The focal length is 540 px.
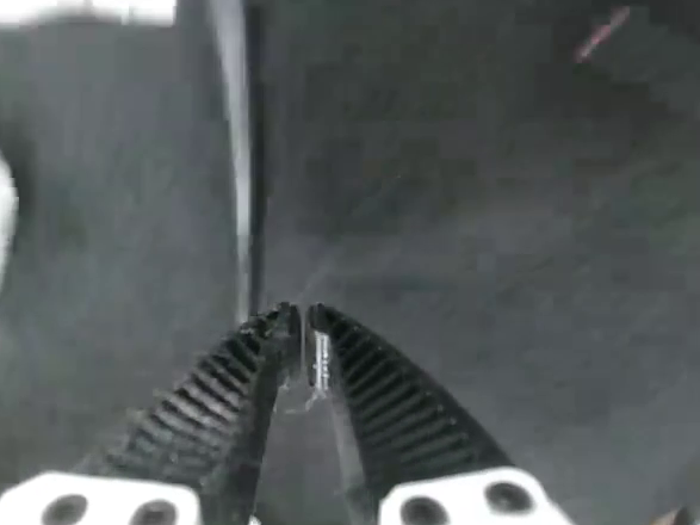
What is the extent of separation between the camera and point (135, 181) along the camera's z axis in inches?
4.67

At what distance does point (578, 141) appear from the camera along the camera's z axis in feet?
0.399

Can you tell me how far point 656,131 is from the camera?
4.79 inches

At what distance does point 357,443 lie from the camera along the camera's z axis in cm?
9.1

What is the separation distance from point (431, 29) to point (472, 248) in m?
0.056

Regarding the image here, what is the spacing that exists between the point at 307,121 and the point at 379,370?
5.4cm

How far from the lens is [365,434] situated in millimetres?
92

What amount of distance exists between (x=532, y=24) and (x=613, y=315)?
0.089 meters

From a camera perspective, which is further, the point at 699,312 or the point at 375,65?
the point at 699,312

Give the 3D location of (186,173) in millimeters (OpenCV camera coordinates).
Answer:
(-36, -20, 118)

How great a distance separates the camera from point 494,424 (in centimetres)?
18.3

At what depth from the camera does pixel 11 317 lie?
0.458 ft

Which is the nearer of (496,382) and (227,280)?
(227,280)

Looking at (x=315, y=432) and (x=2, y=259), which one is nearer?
(x=2, y=259)

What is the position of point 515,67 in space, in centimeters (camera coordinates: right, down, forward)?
(3.4, -4.0, 11.0)

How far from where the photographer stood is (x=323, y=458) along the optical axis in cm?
18.8

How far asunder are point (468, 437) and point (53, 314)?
0.360 feet
